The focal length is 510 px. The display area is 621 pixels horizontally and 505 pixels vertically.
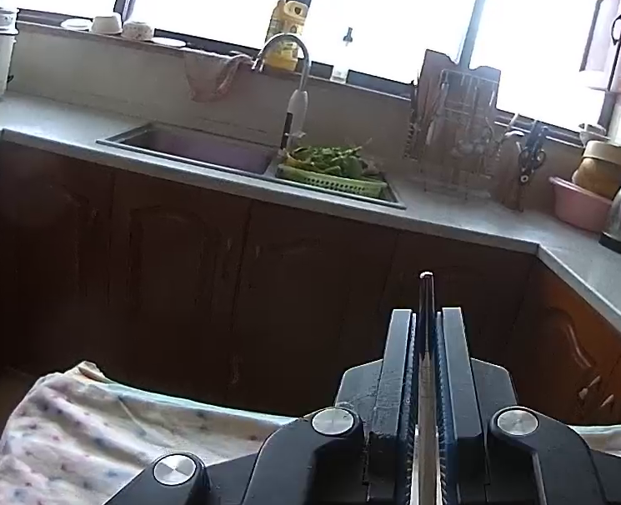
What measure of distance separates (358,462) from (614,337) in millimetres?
934

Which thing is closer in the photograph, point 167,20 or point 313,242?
point 313,242

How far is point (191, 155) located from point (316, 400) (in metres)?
0.799

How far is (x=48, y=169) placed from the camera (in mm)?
1157

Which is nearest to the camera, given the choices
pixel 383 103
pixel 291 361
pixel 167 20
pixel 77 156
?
pixel 77 156

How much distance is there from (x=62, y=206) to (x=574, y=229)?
1461mm

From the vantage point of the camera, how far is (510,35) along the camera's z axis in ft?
5.622

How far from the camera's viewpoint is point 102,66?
1603mm

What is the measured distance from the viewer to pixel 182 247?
1221 mm

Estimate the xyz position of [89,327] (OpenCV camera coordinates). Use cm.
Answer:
(-60.8, 21.3, 130.7)

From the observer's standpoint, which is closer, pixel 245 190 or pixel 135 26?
pixel 245 190

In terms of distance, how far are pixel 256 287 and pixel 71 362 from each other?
0.618m

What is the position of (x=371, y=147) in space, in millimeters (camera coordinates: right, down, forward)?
(195, -342, 1645)

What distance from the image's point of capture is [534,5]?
1669mm

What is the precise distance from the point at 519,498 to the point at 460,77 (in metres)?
1.535

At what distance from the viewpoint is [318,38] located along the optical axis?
171.3 centimetres

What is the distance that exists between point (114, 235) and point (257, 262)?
365mm

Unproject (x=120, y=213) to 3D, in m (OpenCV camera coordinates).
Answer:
(-0.466, -0.082, 1.194)

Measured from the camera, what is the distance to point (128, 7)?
5.625 ft

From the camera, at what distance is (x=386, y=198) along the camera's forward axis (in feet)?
4.286

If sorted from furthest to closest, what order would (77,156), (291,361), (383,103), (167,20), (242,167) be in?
(167,20) > (383,103) > (242,167) > (291,361) > (77,156)

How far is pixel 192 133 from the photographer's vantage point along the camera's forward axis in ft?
5.176
